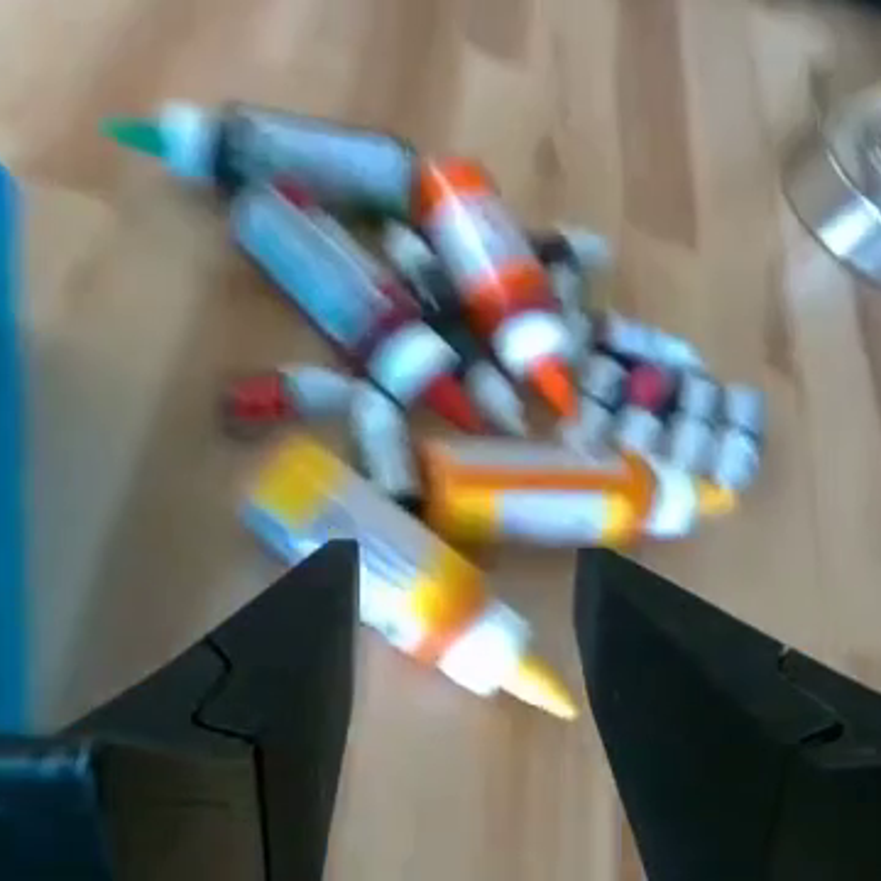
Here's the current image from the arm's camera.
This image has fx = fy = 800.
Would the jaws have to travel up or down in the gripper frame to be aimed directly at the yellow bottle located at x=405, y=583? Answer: down
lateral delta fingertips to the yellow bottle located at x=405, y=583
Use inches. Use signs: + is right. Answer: -0.5
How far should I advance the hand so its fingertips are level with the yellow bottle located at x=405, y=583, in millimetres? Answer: 112
